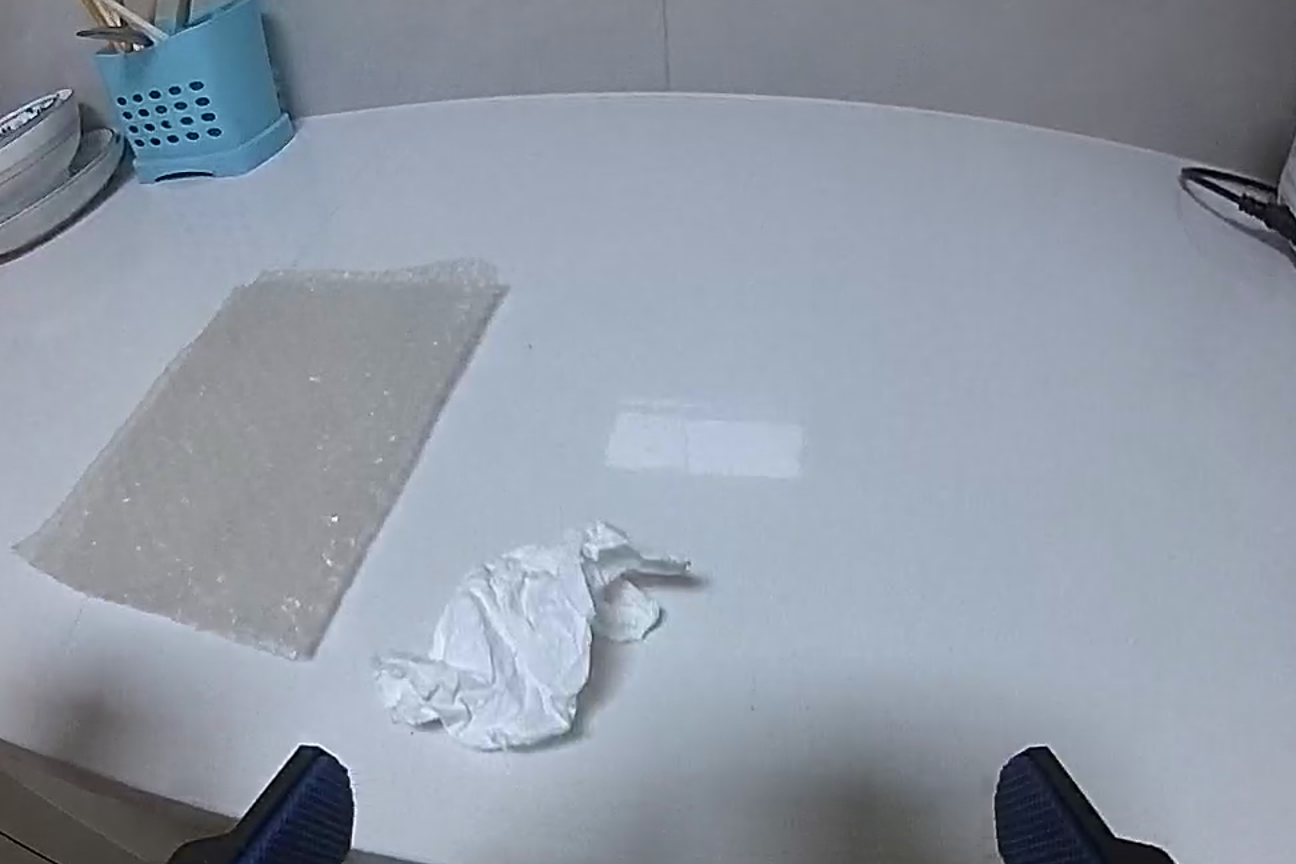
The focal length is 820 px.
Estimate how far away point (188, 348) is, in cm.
38.0
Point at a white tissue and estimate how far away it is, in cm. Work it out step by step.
Position in the image: (502, 679)
Edges: (441, 724), (633, 544)
Span in the image = sqrt((633 - 441)^2 + (724 - 544)^2) = 263 px
Real span: about 8.4 cm
Depth = focal length * real span / span in the image = 820 * 8.4 / 263 = 26.2 cm
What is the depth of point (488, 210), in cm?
45.0
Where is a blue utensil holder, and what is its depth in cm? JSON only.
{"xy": [198, 107], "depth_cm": 48.2}
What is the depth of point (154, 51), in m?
0.439
